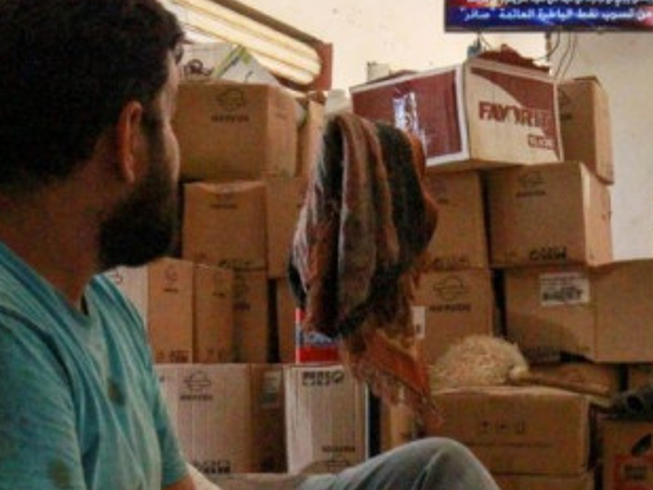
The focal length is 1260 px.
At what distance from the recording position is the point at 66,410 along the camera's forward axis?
3.14 ft

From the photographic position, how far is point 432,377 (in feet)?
9.81

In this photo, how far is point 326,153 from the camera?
105 inches

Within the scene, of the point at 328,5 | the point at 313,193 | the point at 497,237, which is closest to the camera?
the point at 313,193

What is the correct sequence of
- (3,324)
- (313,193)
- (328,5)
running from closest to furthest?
(3,324)
(313,193)
(328,5)

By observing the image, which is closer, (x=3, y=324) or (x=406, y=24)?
(x=3, y=324)

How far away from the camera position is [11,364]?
0.92 m

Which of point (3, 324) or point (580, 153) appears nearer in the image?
point (3, 324)

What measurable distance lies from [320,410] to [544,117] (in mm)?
976

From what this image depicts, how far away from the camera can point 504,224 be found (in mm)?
3143

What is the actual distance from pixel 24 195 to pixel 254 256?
2226mm

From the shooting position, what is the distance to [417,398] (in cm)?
266

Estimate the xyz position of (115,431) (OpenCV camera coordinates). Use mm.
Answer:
(-180, 160, 1066)

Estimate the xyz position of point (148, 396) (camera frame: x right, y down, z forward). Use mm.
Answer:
(-178, 151, 1252)

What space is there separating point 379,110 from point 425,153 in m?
0.25

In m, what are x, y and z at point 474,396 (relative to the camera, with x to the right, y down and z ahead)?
(0.33, 0.34, 2.83)

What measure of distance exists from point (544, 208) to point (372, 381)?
736 millimetres

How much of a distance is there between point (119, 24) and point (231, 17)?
505cm

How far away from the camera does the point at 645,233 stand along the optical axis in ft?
14.7

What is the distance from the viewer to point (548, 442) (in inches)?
109

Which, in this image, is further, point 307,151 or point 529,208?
point 307,151

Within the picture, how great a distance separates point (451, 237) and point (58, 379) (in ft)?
7.40

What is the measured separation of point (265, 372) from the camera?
312 centimetres
